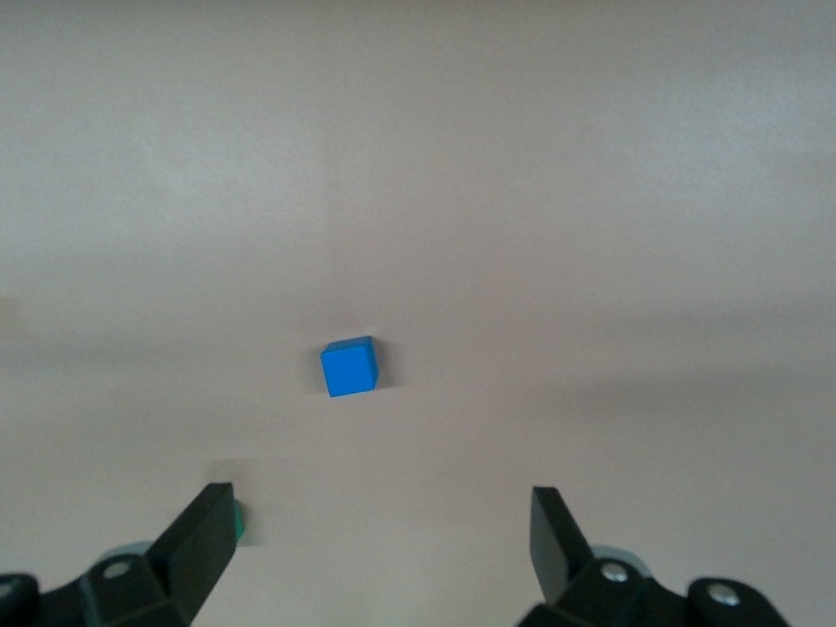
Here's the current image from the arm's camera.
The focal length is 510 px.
Prompt: How much lateral travel brings the tool tip in line with the blue block?
Options: left: 6.0 cm | right: 6.0 cm
Response: left: 6.0 cm

Prompt: The blue block is how far from the camera?
Options: 52.6 cm | 22.0 cm | 34.0 cm | 14.2 cm
Response: 52.6 cm

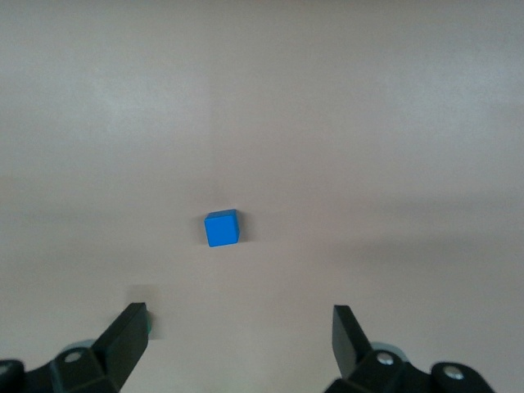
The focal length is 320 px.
Prompt: How much lateral travel brings the tool tip in line with the blue block?
Options: right: 5.4 cm | left: 5.4 cm
Response: left: 5.4 cm

Prompt: The blue block is how far from the camera?
Options: 52.6 cm | 26.7 cm
Response: 52.6 cm

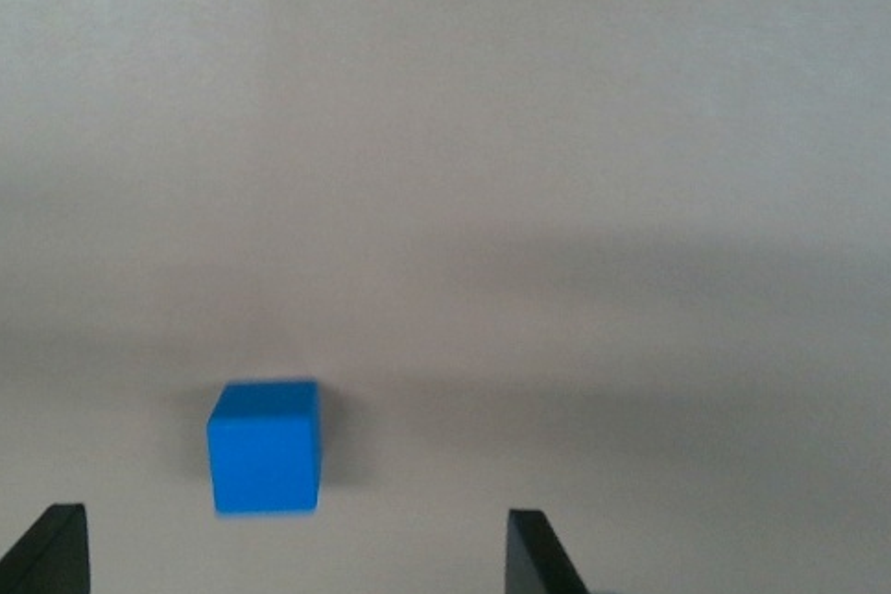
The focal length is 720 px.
Prompt: How much lateral travel brings the tool tip in line with the blue block?
Options: right: 2.8 cm | left: 2.8 cm
Response: left: 2.8 cm

Prompt: The blue block is how far from the camera?
Options: 50.5 cm | 32.3 cm | 123.2 cm | 78.9 cm
Response: 32.3 cm

